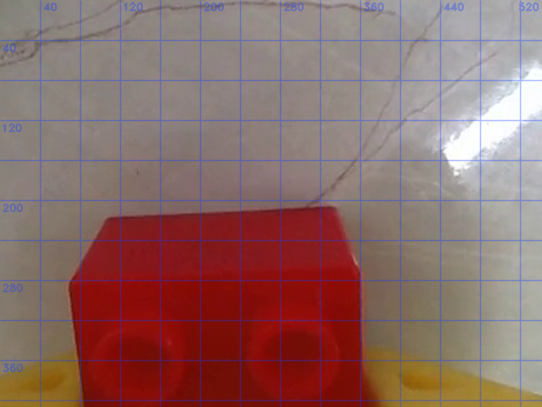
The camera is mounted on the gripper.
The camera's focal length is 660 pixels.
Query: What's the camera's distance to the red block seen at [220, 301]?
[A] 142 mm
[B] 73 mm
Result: [B]
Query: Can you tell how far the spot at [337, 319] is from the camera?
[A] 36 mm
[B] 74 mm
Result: [B]
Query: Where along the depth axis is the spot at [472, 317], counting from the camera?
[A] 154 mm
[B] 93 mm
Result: [B]
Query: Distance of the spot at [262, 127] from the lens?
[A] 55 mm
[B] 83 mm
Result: [B]
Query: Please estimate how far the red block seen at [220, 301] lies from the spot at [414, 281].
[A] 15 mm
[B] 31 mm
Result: [B]
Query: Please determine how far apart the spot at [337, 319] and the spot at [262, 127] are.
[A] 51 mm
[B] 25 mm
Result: [B]
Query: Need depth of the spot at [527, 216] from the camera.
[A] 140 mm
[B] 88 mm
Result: [B]
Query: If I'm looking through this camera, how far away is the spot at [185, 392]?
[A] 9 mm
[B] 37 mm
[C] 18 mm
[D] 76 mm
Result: [D]
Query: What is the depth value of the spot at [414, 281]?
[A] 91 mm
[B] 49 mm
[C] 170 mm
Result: [A]
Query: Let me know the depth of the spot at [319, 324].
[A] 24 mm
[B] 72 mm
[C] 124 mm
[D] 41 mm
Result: [B]
